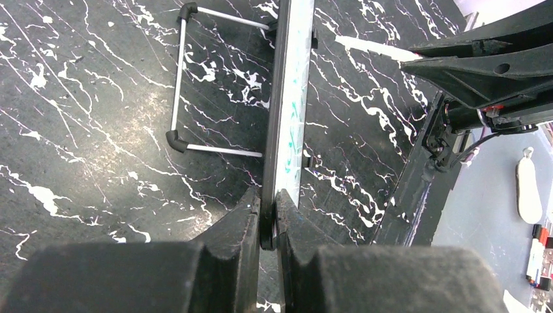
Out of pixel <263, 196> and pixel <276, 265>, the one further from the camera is pixel <276, 265>.
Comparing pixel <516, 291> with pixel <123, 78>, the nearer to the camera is pixel <123, 78>.
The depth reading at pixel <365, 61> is 43.7 cm.
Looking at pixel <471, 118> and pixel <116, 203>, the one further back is pixel <471, 118>.
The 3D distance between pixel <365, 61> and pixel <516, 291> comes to 60.8 cm.
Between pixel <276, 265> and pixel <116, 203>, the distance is 18.5 cm.
